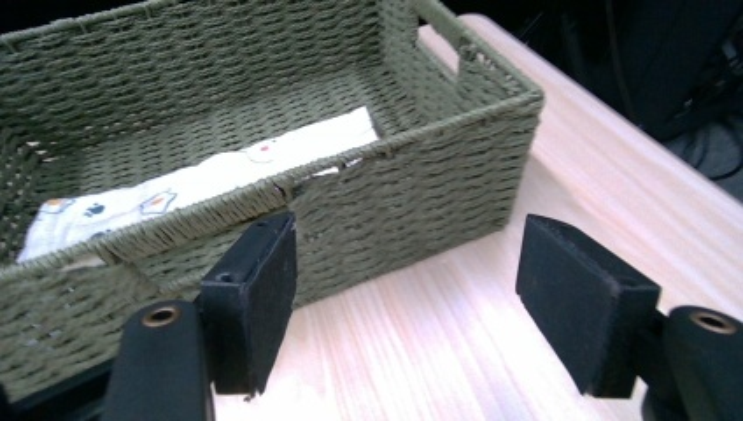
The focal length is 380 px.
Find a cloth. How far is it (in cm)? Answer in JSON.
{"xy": [72, 220], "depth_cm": 29.9}
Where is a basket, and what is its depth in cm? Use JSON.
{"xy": [148, 85], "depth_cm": 36.6}
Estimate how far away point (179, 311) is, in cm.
6.6
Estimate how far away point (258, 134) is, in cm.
38.8
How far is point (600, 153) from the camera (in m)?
0.340
